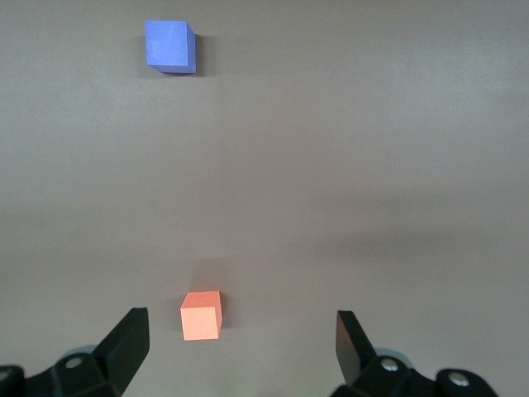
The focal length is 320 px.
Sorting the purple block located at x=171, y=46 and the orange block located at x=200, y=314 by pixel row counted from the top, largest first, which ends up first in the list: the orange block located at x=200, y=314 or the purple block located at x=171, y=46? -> The orange block.
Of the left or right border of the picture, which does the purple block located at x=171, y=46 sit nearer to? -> Left.
